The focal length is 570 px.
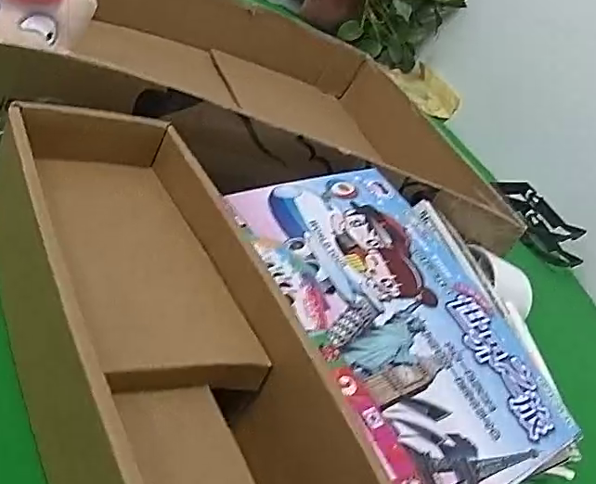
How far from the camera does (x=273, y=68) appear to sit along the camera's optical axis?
674 millimetres

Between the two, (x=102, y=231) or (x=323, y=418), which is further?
(x=102, y=231)

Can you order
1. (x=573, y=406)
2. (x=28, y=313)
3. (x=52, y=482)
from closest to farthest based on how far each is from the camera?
(x=52, y=482), (x=28, y=313), (x=573, y=406)

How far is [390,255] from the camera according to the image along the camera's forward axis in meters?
0.28

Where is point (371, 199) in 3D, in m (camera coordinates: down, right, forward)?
(-0.025, 0.041, 0.317)

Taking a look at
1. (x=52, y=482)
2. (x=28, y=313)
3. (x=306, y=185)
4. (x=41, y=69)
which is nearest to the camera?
(x=52, y=482)

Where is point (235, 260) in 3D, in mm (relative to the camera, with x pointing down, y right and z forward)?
(7, -24, 220)

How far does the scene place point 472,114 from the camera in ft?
3.50

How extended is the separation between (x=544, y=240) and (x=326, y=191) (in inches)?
21.51

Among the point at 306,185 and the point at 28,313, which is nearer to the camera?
the point at 28,313

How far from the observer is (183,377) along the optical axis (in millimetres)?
180

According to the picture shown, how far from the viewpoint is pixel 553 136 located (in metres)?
0.89

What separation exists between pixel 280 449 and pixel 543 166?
85.6 centimetres

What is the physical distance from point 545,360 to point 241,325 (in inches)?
14.68

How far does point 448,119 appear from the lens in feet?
3.70

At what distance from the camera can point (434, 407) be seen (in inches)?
8.83

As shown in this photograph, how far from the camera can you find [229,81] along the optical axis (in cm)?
56.7

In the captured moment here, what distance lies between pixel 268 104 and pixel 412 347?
1.216 feet

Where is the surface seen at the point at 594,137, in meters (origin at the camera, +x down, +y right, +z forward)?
(-0.199, 0.468, 0.820)

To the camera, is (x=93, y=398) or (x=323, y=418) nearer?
(x=93, y=398)

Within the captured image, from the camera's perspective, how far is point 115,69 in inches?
11.20

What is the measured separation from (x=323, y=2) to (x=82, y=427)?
126.7 cm

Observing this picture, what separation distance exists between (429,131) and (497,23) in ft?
2.20
